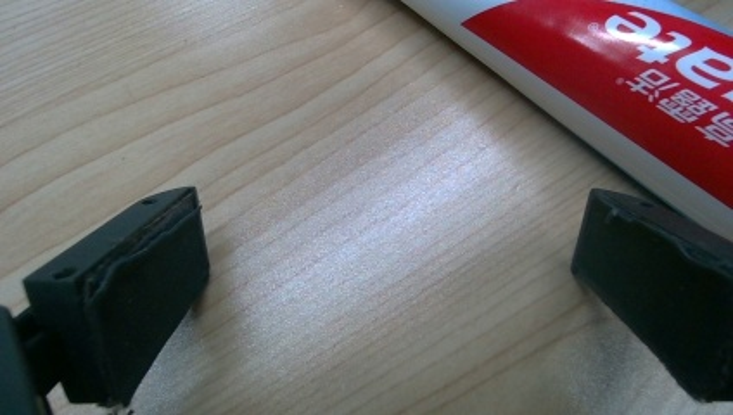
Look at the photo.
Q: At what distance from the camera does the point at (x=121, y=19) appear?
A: ~12.8 cm
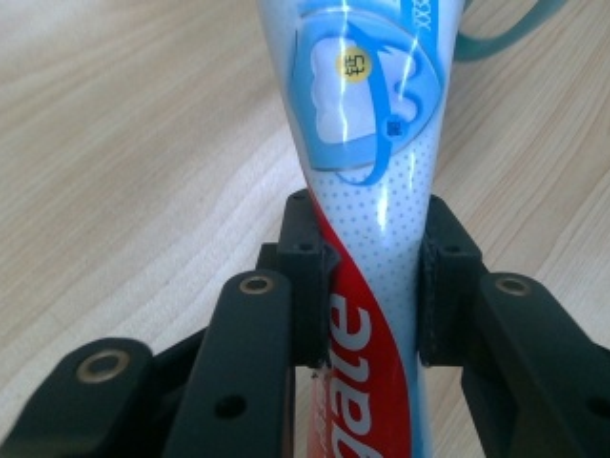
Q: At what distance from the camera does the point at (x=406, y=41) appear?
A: ~7.3 cm
